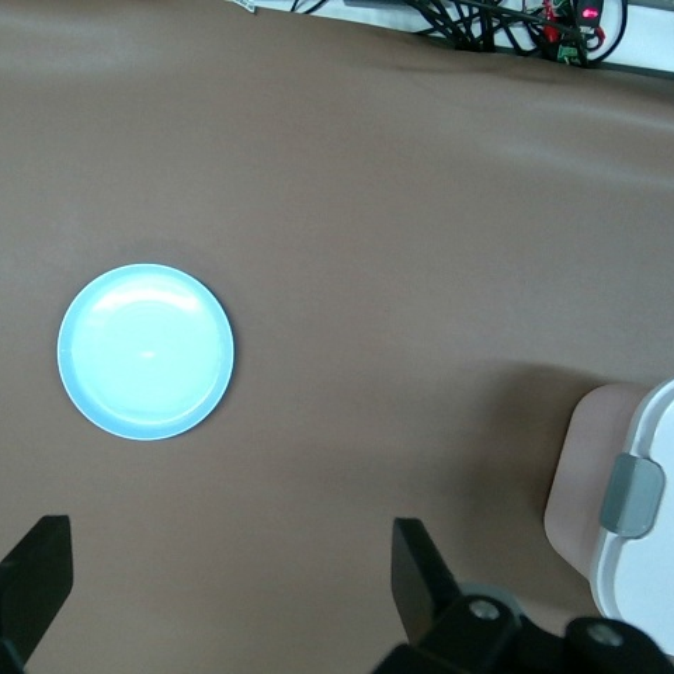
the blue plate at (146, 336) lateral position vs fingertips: Left 12cm.
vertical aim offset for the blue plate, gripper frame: Up 3cm.
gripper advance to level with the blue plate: 42cm.
